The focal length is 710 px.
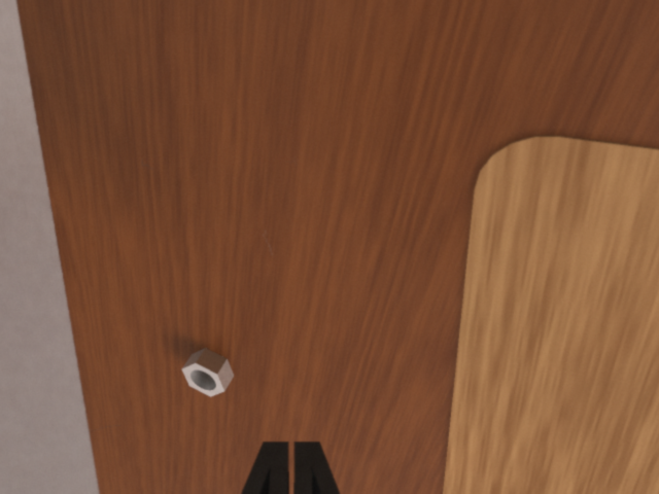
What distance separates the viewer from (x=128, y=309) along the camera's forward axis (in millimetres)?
219

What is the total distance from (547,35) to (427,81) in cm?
2.3

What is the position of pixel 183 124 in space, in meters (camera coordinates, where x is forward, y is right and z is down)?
(0.165, -0.034, -0.029)

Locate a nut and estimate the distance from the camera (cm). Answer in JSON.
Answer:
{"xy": [212, 367], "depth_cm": 21.2}

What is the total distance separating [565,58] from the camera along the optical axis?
0.13 meters

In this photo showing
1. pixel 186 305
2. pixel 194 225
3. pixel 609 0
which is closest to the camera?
pixel 609 0

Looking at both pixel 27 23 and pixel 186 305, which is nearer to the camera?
pixel 27 23

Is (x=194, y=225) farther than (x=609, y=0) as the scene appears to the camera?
Yes

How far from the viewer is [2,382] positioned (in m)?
2.02

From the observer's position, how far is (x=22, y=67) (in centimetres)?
123.8

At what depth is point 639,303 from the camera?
5.94 inches

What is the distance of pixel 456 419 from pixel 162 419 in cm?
11.2

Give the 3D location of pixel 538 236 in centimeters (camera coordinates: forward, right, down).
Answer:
(14.9, 4.3, -0.2)

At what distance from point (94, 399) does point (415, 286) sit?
14.9 centimetres

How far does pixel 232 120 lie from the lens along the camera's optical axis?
15.9 cm

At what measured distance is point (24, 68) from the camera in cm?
123.8

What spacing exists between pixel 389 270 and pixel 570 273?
0.134 feet

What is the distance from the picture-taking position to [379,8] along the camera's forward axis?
0.13 meters
